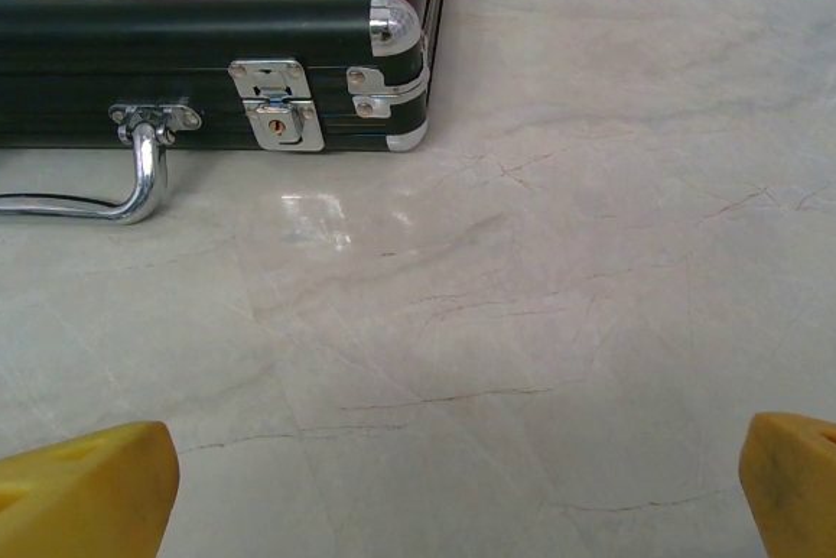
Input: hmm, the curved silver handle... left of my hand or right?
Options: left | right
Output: left
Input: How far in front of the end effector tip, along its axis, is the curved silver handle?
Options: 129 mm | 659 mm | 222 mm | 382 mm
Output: 129 mm
